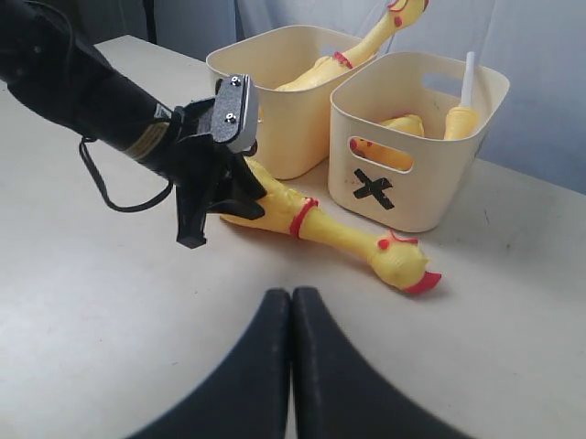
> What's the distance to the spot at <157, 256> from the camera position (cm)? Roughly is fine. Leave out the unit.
53
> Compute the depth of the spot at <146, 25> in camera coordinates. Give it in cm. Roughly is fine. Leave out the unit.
125
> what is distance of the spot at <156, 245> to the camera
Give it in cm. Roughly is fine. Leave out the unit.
55
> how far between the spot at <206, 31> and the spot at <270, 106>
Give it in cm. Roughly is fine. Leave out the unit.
98
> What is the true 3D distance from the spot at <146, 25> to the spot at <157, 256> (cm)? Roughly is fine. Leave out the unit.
94
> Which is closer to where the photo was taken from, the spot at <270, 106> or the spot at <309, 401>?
spot at <309, 401>
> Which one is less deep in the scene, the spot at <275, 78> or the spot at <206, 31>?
spot at <275, 78>
